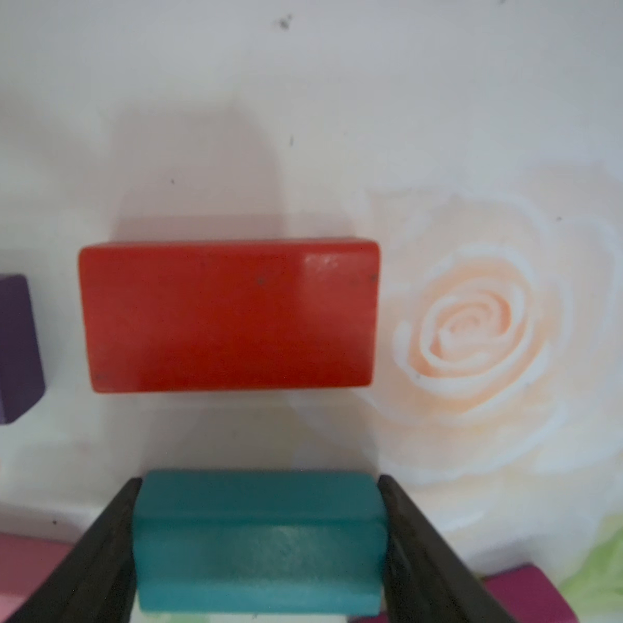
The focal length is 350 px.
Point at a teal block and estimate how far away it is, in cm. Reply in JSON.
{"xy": [244, 541], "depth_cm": 8.0}
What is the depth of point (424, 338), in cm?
9.0
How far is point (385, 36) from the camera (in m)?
0.076
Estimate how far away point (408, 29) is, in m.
0.075
